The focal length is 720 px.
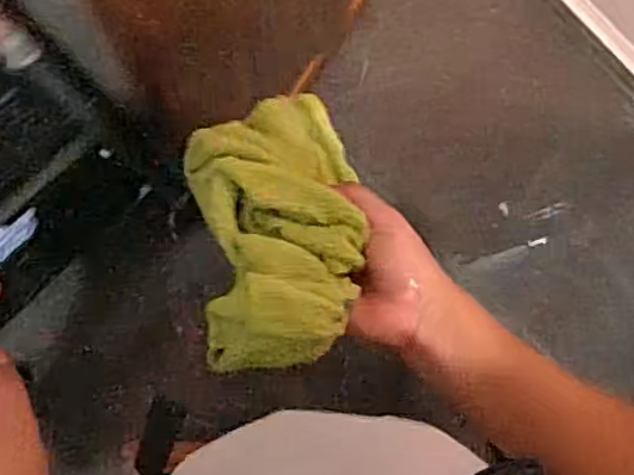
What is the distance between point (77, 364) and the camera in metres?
1.006

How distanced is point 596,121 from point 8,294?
1.020m

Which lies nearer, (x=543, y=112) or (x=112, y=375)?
(x=112, y=375)

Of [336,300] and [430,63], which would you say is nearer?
[336,300]

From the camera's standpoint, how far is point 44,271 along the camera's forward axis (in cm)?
97.3

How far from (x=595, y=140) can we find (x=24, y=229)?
980mm

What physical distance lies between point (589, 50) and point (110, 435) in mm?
1029

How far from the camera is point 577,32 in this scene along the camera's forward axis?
4.210 feet

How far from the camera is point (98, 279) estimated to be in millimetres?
1018

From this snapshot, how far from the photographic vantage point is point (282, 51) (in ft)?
3.993

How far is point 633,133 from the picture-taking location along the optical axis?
1.276m

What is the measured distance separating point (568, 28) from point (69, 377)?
1022mm

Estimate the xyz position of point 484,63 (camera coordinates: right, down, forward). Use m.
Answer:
(0.327, -0.340, 1.393)

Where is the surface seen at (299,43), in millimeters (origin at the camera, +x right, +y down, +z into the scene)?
(-30, -329, 1224)

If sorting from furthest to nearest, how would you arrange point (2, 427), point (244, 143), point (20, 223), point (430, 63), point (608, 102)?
point (430, 63) > point (608, 102) > point (20, 223) > point (244, 143) > point (2, 427)

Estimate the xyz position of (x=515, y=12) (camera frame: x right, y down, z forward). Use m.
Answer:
(0.371, -0.422, 1.329)

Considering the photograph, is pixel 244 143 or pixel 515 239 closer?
pixel 244 143

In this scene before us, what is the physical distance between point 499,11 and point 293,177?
1.062m

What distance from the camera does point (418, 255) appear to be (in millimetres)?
428

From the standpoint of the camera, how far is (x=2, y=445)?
37.3cm

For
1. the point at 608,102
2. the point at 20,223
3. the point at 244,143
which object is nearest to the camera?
the point at 244,143

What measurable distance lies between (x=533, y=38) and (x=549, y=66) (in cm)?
6.0

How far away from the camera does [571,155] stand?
135.2 cm
